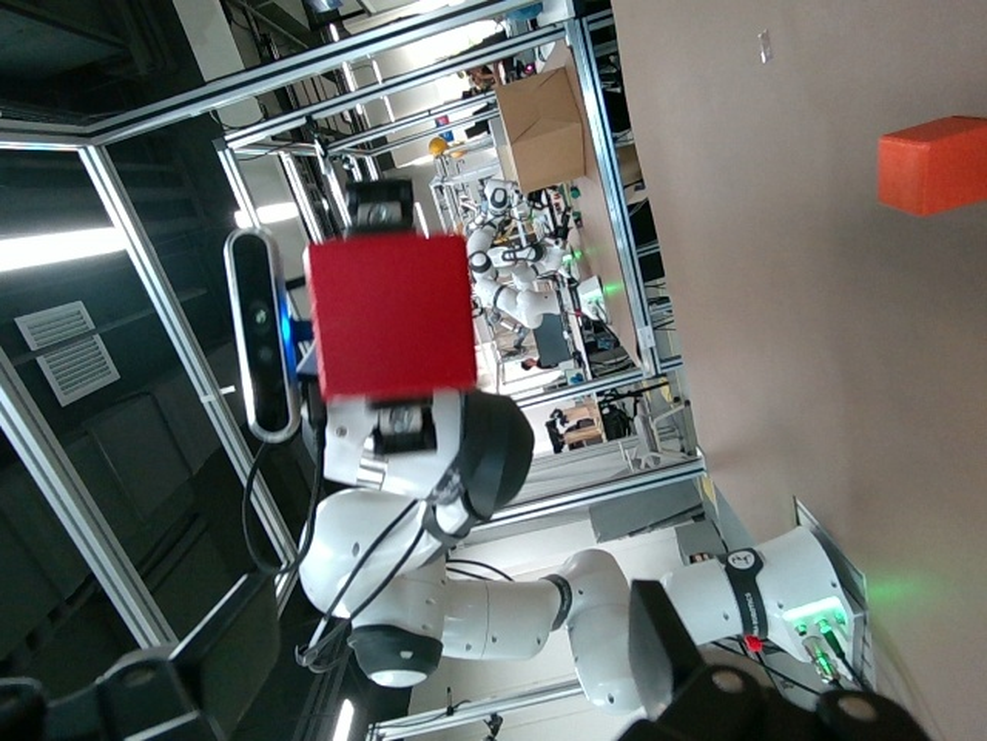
width across the red block - 5.3 cm
